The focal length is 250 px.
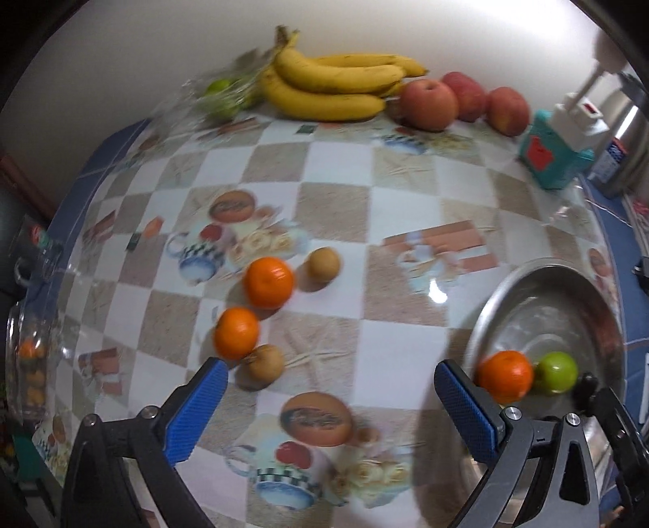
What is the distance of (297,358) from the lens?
0.17 meters

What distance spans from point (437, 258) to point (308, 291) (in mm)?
107

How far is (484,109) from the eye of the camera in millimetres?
229

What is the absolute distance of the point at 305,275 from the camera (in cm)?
19.2

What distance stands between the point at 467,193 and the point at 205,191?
10.78 inches

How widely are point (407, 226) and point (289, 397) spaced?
16.5 centimetres

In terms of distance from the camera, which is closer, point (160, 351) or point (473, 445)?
point (473, 445)

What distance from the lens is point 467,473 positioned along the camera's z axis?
108 mm

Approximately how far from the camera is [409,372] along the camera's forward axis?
16.2cm

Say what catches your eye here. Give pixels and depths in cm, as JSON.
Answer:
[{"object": "round steel bowl", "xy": [527, 284], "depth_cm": 15.3}]

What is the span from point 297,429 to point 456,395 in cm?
11.5

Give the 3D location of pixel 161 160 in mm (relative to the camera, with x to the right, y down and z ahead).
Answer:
(-240, -180, 264)

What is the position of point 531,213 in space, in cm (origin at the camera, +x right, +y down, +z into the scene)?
(22.3, -7.9, 19.8)

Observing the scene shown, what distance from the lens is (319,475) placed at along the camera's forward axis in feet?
0.46

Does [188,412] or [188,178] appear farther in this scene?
[188,178]

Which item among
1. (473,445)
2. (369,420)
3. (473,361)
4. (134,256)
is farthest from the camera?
(134,256)

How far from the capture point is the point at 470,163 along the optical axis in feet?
0.73

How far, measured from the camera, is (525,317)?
164 millimetres
